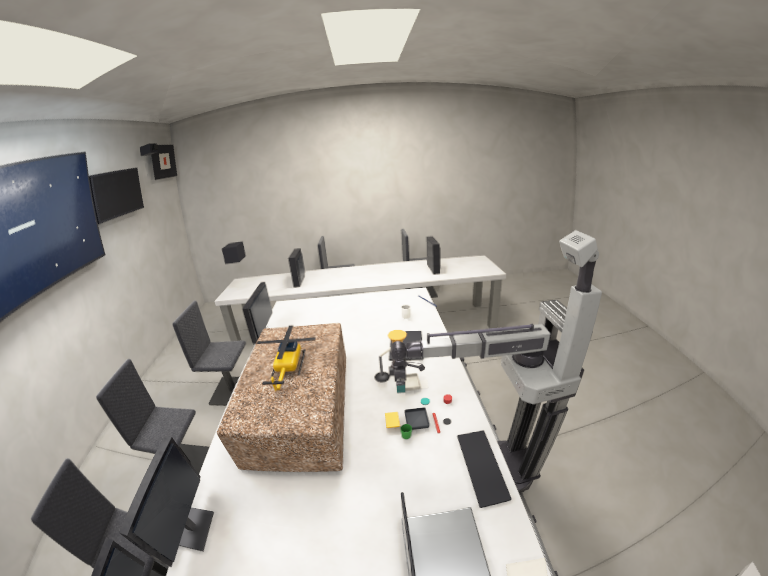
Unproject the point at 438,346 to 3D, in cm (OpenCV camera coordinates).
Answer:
(22.9, 24.5, 128.6)

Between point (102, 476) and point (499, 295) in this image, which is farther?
point (499, 295)

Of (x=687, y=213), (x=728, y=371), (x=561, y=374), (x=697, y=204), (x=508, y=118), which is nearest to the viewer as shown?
(x=561, y=374)

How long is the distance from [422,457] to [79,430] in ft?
10.738

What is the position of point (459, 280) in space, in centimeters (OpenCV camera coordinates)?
(83.7, -8.3, 340.6)

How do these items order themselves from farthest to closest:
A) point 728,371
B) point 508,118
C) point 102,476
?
point 508,118
point 728,371
point 102,476

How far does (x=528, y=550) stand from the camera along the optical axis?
2.721 feet

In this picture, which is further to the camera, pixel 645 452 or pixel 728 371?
pixel 728 371

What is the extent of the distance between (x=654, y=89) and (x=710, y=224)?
6.072ft

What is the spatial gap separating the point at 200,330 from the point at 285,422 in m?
2.019

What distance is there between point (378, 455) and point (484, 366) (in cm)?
198.6

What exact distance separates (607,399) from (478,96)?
438.5 centimetres

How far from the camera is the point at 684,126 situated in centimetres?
208.8

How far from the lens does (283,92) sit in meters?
3.729

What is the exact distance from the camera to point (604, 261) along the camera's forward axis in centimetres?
418.8

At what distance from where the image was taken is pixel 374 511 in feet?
3.616

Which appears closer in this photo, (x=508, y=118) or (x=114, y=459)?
(x=114, y=459)

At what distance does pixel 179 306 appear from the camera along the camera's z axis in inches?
164.87

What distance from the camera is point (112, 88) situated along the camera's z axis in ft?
5.401

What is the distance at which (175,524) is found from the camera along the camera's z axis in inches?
31.64

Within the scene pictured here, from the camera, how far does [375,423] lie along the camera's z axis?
5.232ft

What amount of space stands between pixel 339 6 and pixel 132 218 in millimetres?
3515

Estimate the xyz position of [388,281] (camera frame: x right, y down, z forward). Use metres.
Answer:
(0.050, -0.072, 3.451)
